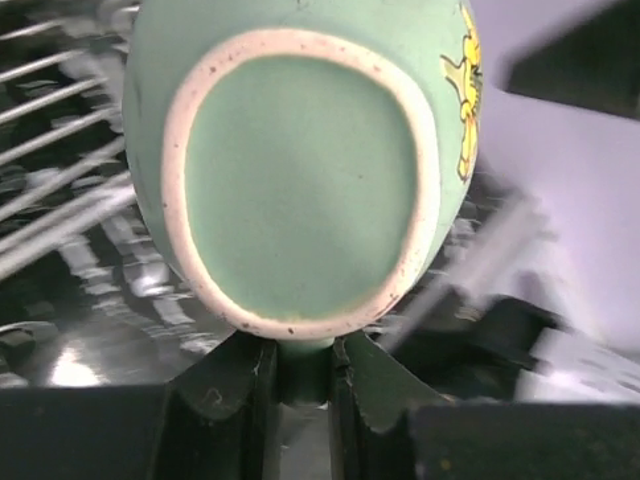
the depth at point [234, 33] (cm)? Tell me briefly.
Along the camera's viewing axis, point [234, 33] is 7.0cm out.
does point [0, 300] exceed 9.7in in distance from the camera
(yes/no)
Yes
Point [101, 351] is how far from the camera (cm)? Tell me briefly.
From where the picture was taken, point [101, 351] is about 37.7cm away.
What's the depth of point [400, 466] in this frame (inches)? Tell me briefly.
From the lens, point [400, 466] is about 1.9in away.
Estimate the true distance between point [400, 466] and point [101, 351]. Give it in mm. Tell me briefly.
Straight-line distance, point [400, 466] to point [101, 351]: 375mm.
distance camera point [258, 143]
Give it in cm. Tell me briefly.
Measured from the camera, point [258, 143] is 7.6cm away.
